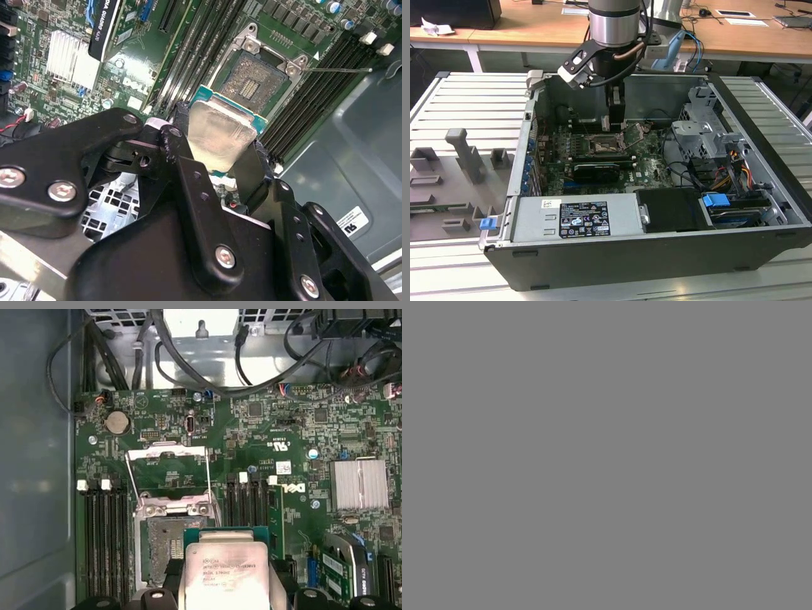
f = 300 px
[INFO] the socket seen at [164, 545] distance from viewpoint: 26.2 cm
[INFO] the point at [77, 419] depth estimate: 27.3 cm
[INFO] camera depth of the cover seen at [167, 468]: 26.8 cm
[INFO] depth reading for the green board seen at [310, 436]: 26.4 cm
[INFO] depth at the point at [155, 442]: 26.2 cm
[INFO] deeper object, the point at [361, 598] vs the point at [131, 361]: The point at [131, 361]
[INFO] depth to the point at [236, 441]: 26.7 cm
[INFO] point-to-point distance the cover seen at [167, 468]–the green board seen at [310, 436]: 13.0 cm
